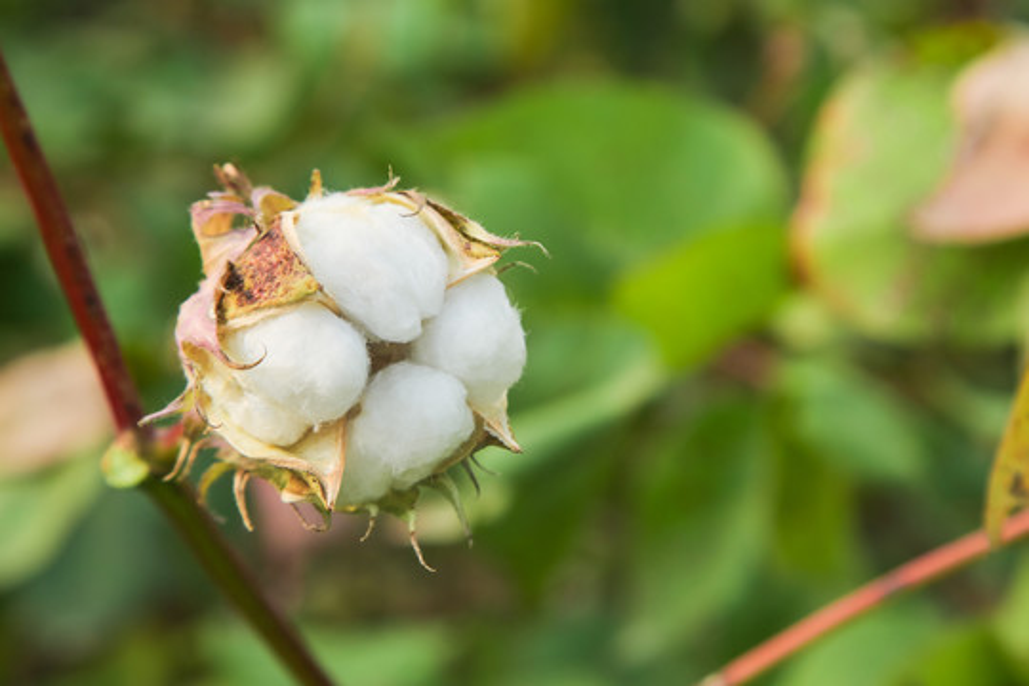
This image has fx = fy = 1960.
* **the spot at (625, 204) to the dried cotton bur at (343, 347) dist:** 9.1 in
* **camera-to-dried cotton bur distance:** 9.9 in
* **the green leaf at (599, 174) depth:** 18.8 in
